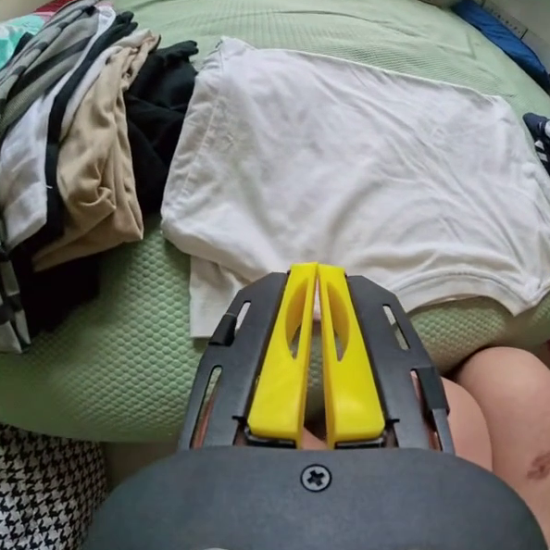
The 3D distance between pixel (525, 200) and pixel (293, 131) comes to 0.319 m.
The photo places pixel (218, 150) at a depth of 0.194 m.
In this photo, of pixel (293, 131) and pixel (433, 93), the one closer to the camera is pixel (293, 131).
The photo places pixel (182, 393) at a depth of 0.178 m.
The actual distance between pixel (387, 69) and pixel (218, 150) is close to 0.306 m.
